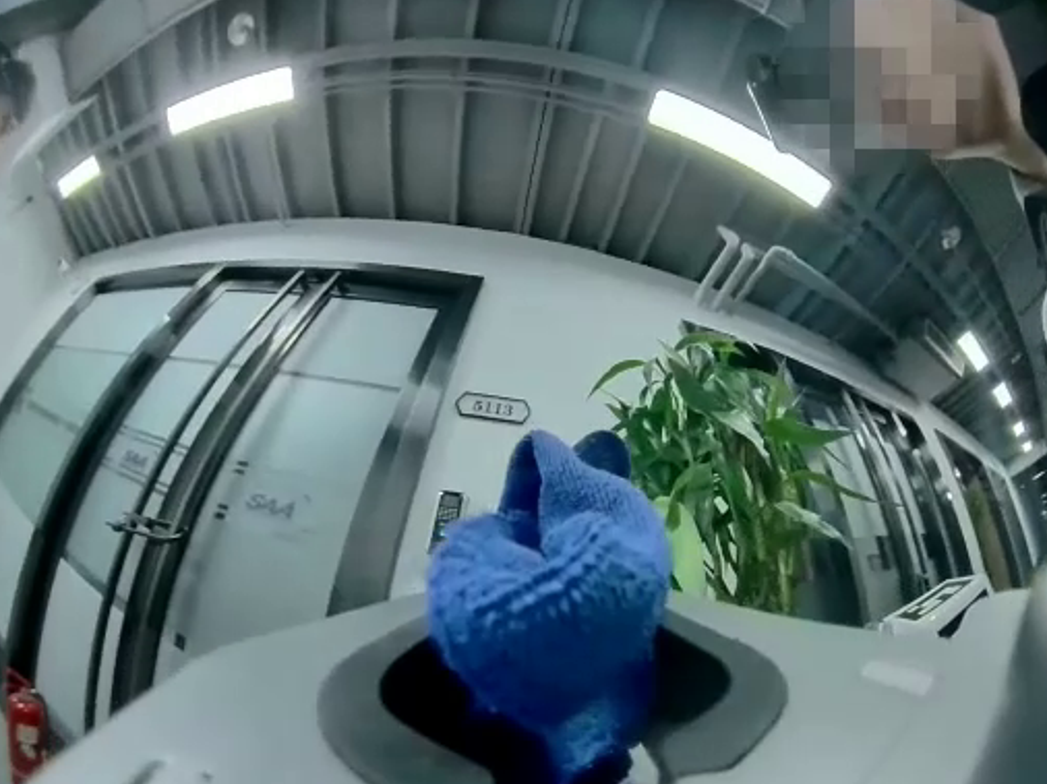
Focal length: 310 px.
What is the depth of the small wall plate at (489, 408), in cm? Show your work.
True size ≈ 27.5 cm
Opposite edges: (455, 404), (531, 413)
Size in pixels = √((531 − 455)² + (413 − 404)²) = 77 px
Depth = focal length × true size / size in pixels = 310 × 27.5 / 77 = 110.7 cm
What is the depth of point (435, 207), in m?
1.814
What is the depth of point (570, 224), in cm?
189.7
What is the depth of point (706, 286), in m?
1.759
